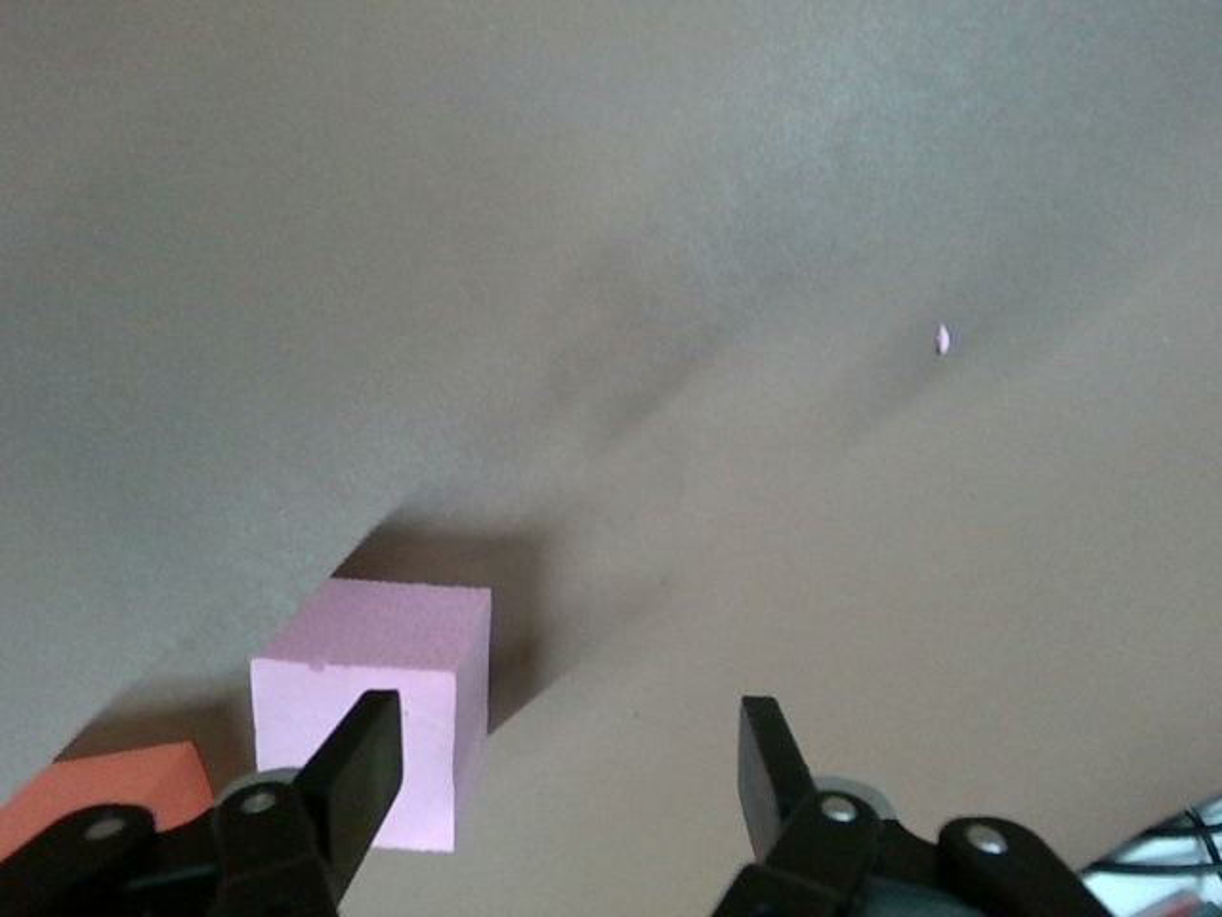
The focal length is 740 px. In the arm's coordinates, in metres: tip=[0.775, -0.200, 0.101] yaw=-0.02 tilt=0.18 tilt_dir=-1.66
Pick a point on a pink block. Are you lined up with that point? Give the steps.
Pink block: pixel (321, 711)
Where the gripper would land: (591, 564)
Offset right in the picture: about -0.076 m
Offset up in the picture: about -0.021 m
Picture right, in the arm's axes = (cos(yaw), sin(yaw)) = (cos(-0.02), sin(-0.02)) = (1.000, -0.020)
Picture up, in the arm's axes = (-sin(yaw), cos(yaw)) = (0.020, 1.000)
Move = offset right * picture right + offset up * picture up = -0.076 * (1.000, -0.020) + (-0.021) * (0.020, 1.000) = (-0.076, -0.019) m
Goal = tip + move = (0.775, -0.200) + (-0.076, -0.019) = (0.699, -0.219) m
Distance to move = sqrt((-0.076)^2 + (-0.019)^2) = 0.078 m
Lined up (within 0.02 m)? 0.078 >= 0.02, so no
